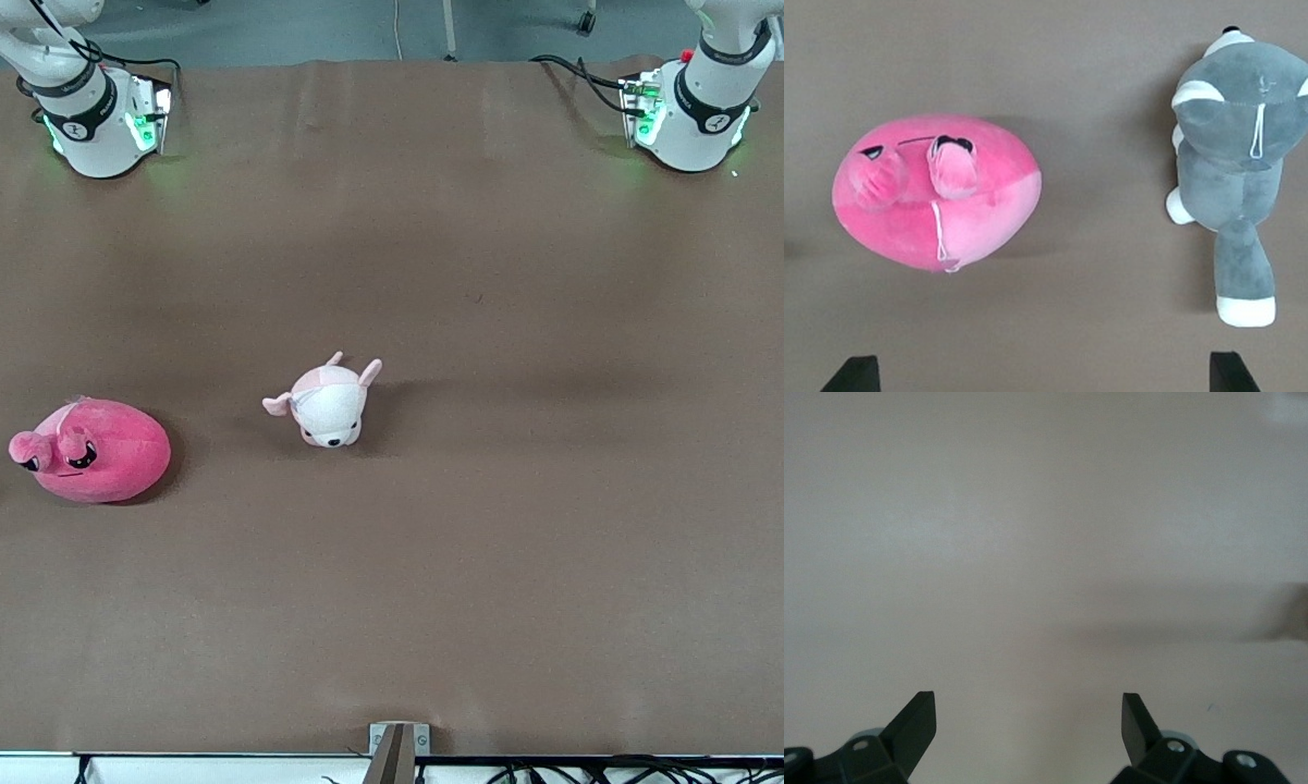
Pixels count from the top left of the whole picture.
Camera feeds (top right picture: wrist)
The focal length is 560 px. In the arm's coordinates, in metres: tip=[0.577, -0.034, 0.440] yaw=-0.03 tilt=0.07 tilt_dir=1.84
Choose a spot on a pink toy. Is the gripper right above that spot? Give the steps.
Pink toy: pixel (937, 193)
Spot straight below the gripper: (1077, 193)
Offset right in the image ≈ -0.107 m
Offset up in the image ≈ 0.019 m
Image right, in the arm's axes = (cos(yaw), sin(yaw)) = (cos(-0.03), sin(-0.03)) = (1.000, -0.030)
Image up, in the arm's axes = (-sin(yaw), cos(yaw)) = (0.030, 1.000)
Move = offset right × image right + offset up × image up = -0.107 × (1.000, -0.030) + 0.019 × (0.030, 1.000) = (-0.106, 0.022) m
New position = tip + move = (0.577, -0.034) + (-0.106, 0.022) = (0.471, -0.012) m
Length of the move = √((-0.106)² + 0.022²) = 0.108 m
Lined up (within 0.02 m)? 0.108 ≥ 0.02, so no
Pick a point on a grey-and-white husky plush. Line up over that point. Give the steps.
Grey-and-white husky plush: pixel (1246, 136)
Spot straight below the gripper: (1077, 193)
Offset right in the image ≈ 0.141 m
Offset up in the image ≈ 0.061 m
Image right, in the arm's axes = (cos(yaw), sin(yaw)) = (cos(-0.03), sin(-0.03)) = (1.000, -0.030)
Image up, in the arm's axes = (-sin(yaw), cos(yaw)) = (0.030, 1.000)
Move = offset right × image right + offset up × image up = 0.141 × (1.000, -0.030) + 0.061 × (0.030, 1.000) = (0.143, 0.057) m
New position = tip + move = (0.577, -0.034) + (0.143, 0.057) = (0.720, 0.023) m
Length of the move = √(0.143² + 0.057²) = 0.154 m
Already lined up (within 0.02 m)? 0.154 ≥ 0.02, so no
